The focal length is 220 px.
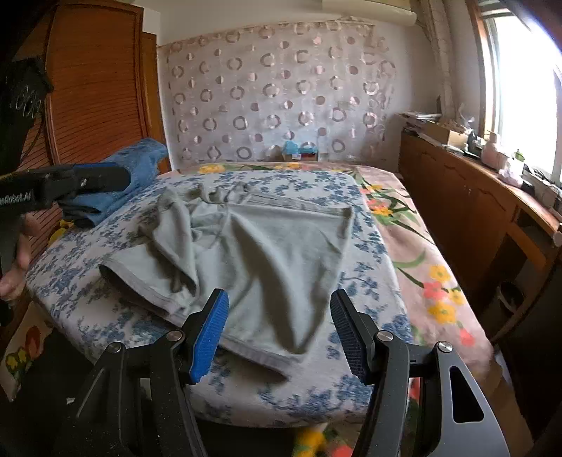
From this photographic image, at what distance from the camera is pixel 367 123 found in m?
1.66

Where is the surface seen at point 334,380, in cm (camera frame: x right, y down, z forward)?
(4.0, 9.5, 12.8)

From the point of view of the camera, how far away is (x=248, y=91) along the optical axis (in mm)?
1649

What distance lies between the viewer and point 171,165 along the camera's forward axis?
2.16 meters

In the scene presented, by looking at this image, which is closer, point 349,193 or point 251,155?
point 349,193

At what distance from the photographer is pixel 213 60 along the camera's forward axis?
1471mm

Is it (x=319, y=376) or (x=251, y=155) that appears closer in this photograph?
(x=319, y=376)

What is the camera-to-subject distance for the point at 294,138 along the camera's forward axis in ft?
6.15

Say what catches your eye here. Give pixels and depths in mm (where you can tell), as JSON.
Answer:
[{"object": "window", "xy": [527, 81]}, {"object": "blue-flowered quilt", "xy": [105, 302]}, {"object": "bed", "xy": [436, 255], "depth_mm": 587}]

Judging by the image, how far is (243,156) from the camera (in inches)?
79.64

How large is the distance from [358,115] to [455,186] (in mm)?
1067

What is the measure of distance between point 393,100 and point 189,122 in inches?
77.70

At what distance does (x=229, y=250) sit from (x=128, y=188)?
0.31 metres

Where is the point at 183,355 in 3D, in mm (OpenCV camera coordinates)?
(-34, 41, 68)

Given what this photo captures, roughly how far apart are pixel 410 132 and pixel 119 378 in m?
2.18

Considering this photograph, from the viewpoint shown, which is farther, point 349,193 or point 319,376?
point 349,193

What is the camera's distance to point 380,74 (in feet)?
4.47

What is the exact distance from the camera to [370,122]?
5.403 feet
